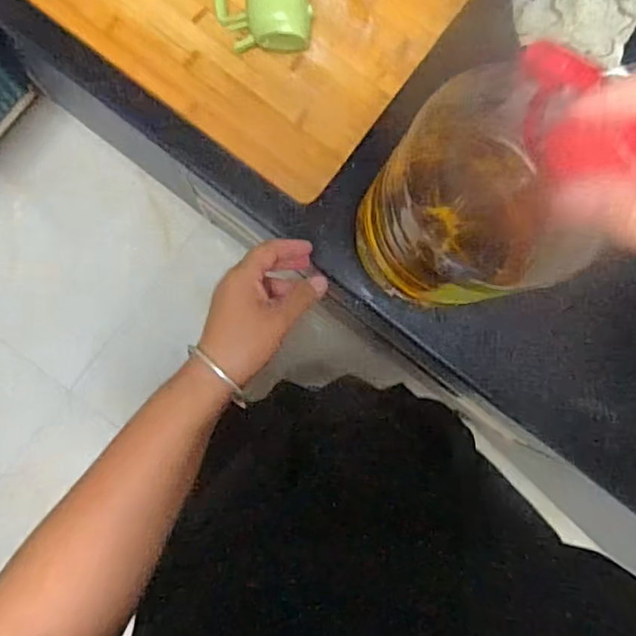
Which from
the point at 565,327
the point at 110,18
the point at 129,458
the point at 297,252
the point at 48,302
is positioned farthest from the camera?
the point at 48,302

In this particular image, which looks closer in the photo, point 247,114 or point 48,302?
point 247,114

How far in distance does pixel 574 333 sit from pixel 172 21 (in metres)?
0.538

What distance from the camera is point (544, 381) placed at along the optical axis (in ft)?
2.086

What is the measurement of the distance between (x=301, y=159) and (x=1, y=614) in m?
0.442

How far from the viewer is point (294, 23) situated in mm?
543

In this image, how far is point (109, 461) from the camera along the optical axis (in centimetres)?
38.0

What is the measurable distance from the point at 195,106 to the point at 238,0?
12.1 centimetres

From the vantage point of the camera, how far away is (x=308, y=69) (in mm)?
594

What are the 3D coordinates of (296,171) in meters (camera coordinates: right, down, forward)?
(-0.022, -0.151, 0.587)

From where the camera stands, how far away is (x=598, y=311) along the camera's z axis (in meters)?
0.627

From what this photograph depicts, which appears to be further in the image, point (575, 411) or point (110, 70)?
point (575, 411)

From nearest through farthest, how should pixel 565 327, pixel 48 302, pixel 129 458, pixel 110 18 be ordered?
pixel 129 458
pixel 110 18
pixel 565 327
pixel 48 302

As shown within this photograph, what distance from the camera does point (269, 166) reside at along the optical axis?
590 mm

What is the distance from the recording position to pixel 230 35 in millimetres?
589

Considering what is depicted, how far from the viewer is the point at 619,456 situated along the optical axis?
24.95 inches

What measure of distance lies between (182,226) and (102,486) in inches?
39.58

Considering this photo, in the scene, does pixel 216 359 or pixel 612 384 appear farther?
pixel 612 384

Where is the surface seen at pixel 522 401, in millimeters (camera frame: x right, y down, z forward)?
(218, 88, 635)

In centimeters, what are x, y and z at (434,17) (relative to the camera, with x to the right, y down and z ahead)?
(12.5, -32.3, 60.2)

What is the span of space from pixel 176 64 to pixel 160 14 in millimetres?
56

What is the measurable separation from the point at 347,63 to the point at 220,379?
0.382m

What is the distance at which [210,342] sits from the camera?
1.332 feet
